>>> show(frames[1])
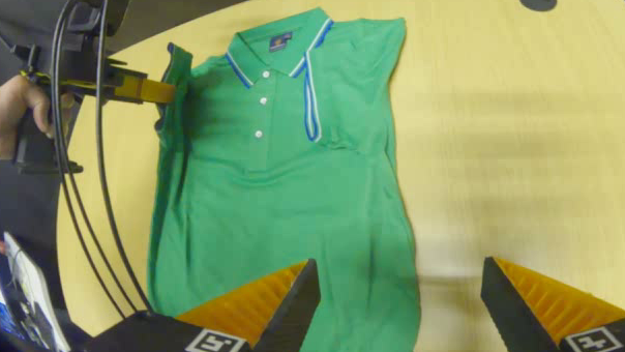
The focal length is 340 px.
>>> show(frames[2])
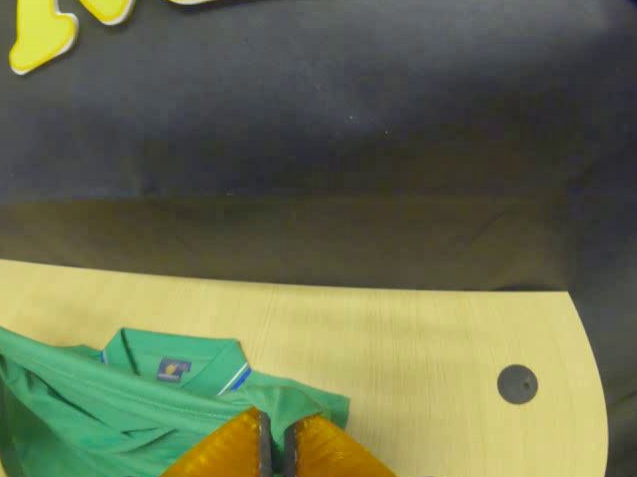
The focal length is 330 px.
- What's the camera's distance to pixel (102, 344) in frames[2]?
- about 30.9 cm
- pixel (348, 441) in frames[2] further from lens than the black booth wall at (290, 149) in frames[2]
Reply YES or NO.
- NO
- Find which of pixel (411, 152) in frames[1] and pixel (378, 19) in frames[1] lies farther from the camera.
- pixel (378, 19) in frames[1]
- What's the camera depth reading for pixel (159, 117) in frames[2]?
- about 20.6 cm
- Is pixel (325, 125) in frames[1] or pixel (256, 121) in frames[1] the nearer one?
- pixel (325, 125) in frames[1]
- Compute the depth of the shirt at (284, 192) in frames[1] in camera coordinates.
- about 36.9 cm
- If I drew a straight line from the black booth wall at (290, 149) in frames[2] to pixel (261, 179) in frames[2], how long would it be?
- about 4.0 cm
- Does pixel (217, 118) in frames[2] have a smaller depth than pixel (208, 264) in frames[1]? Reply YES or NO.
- YES
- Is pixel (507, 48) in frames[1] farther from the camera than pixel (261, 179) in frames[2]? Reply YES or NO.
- YES
